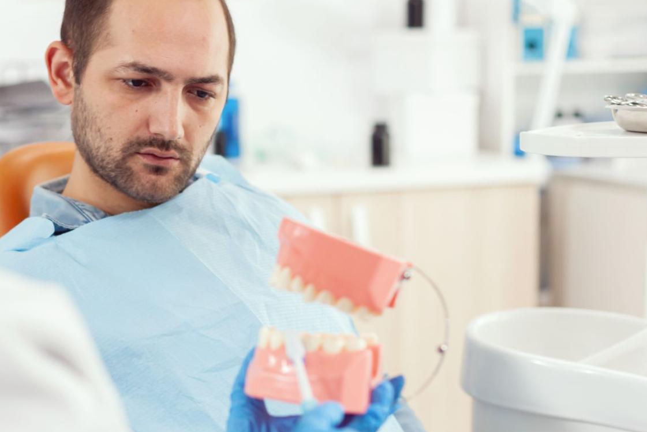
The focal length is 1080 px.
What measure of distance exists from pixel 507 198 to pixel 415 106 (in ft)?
1.32

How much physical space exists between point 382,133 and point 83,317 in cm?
178

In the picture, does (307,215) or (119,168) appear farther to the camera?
(307,215)

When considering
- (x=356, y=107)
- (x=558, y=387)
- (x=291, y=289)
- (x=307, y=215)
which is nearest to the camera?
(x=291, y=289)

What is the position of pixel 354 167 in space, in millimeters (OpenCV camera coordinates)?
(89, -143, 3217)

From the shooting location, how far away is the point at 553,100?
132 inches

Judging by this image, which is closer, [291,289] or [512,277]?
[291,289]

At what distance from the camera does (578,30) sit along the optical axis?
137 inches

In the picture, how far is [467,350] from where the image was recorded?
174cm

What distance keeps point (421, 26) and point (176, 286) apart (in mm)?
1966

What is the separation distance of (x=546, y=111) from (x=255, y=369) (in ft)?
7.65

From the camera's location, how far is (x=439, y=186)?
3.06 meters

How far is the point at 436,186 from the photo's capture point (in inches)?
120

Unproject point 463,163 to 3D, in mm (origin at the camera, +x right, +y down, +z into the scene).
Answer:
(409, -154, 3230)

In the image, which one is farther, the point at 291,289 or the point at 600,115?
the point at 600,115

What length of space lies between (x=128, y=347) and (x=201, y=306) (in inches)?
5.3

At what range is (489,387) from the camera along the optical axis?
1659 millimetres

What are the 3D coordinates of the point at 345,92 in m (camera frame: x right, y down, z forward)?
(0.07, -0.39, 3.47)

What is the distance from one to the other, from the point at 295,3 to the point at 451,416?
1.34 meters

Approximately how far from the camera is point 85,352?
731mm

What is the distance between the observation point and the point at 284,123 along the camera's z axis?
133 inches

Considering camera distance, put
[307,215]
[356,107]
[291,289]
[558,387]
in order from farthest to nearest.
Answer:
[356,107] > [307,215] > [558,387] > [291,289]

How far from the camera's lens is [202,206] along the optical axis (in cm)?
167
